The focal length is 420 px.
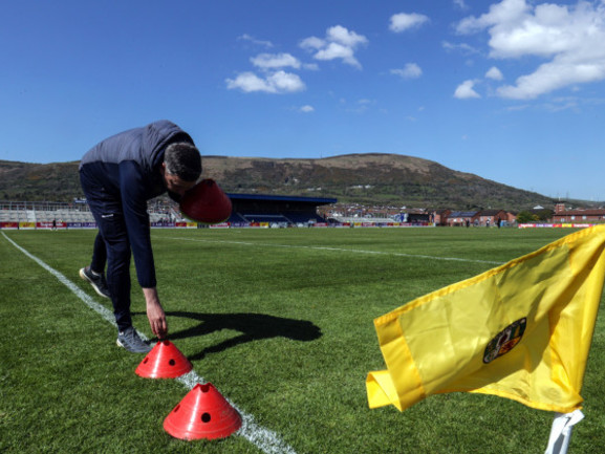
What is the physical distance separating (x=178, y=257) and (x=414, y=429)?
1098cm

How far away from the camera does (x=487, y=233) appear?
3611 centimetres

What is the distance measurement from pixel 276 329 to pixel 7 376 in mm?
2207

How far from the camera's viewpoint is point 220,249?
1569 cm

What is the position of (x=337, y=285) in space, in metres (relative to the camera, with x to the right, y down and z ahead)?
(0.57, 0.98, 6.97)

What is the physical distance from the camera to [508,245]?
59.8 feet

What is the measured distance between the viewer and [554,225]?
77.1 metres

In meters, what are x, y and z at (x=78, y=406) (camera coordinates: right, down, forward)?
(-1.33, 1.06, 2.42)

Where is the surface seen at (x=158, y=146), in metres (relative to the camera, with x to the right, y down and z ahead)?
(-1.01, -0.56, 2.88)

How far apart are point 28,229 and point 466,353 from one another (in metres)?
56.6

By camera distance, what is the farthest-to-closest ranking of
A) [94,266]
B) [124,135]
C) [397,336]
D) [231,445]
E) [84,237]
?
[84,237], [94,266], [124,135], [231,445], [397,336]

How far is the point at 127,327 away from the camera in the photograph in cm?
357

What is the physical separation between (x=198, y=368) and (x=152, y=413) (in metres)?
0.72

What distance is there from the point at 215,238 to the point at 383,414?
23.5m

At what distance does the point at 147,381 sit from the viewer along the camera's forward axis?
282 cm

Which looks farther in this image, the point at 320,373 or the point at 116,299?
the point at 116,299

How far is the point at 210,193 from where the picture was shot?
10.8 ft

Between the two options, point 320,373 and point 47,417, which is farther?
point 320,373

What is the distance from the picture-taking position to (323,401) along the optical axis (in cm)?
253

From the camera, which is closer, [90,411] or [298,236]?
[90,411]

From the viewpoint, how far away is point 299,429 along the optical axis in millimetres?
2182

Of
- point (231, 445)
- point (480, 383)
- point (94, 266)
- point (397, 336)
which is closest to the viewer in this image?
point (397, 336)

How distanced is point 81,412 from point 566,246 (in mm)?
2578
